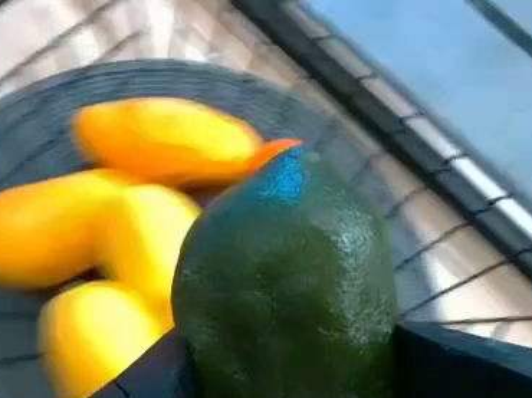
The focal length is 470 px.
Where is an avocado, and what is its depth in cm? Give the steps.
Position in the image: (283, 306)
Edges: (181, 334), (395, 310)
Apparent size = √((395 - 181)² + (334 - 310)²) = 215 px
Real size ≈ 4.1 cm
Depth = focal length × real size / apparent size = 470 × 4.1 / 215 = 9.0 cm
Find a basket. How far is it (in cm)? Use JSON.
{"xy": [249, 56], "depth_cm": 36.7}
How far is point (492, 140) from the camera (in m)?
1.427
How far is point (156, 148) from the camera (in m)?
0.276
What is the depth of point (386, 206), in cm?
34.6
